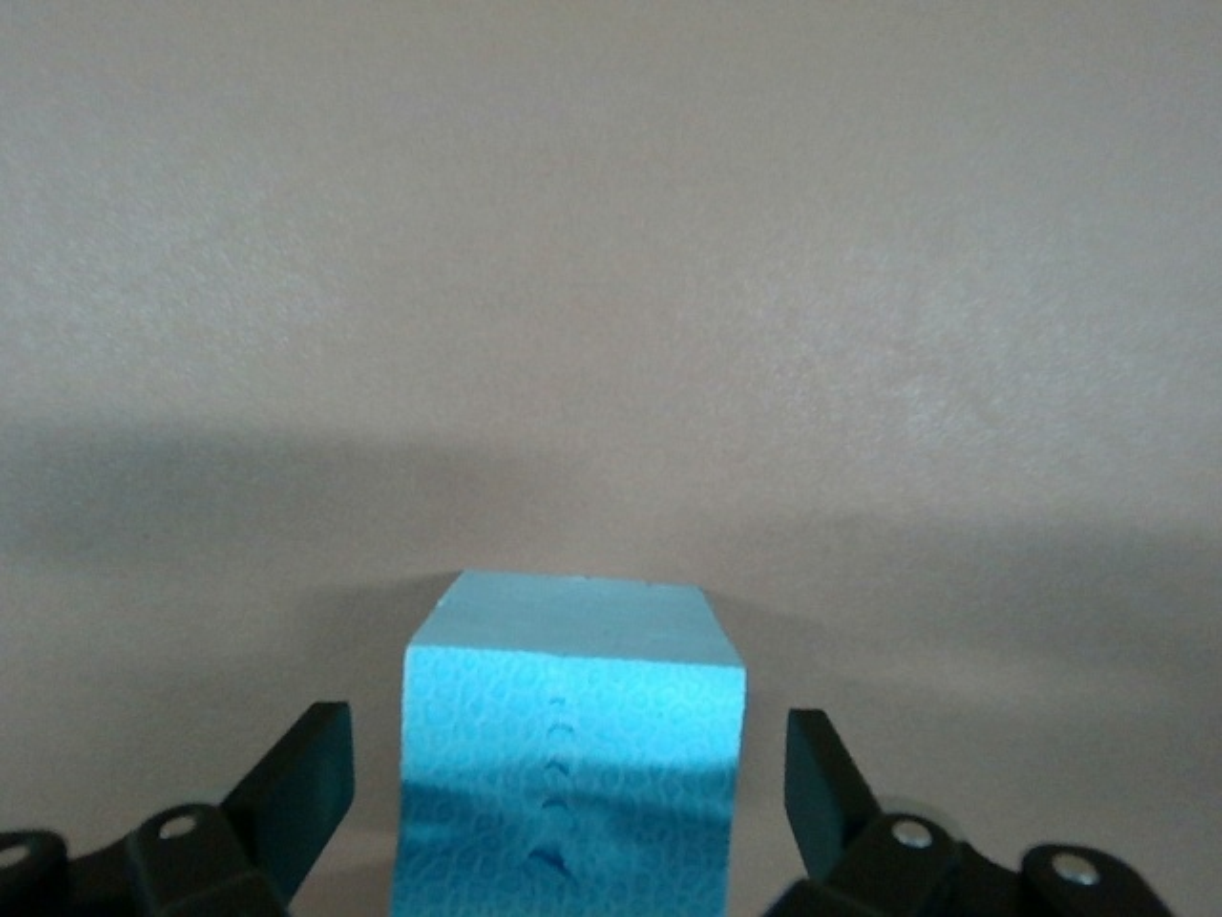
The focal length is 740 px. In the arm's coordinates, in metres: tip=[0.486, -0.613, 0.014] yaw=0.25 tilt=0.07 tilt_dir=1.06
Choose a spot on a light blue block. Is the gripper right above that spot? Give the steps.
Light blue block: pixel (575, 702)
Where the gripper would land: (570, 746)
Gap right in the image ≈ 0.002 m
Gap up in the image ≈ 0.024 m
Image right, in the arm's axes = (cos(yaw), sin(yaw)) = (cos(0.25), sin(0.25)) = (0.969, 0.247)
Image up, in the arm's axes = (-sin(yaw), cos(yaw)) = (-0.247, 0.969)
Move = gap right × image right + gap up × image up = 0.002 × (0.969, 0.247) + 0.024 × (-0.247, 0.969) = (-0.004, 0.024) m
Goal = tip + move = (0.486, -0.613) + (-0.004, 0.024) = (0.482, -0.589) m
Length of the move = √((-0.004)² + 0.024²) = 0.024 m
Lined up (within 0.02 m)? 0.024 ≥ 0.02, so no
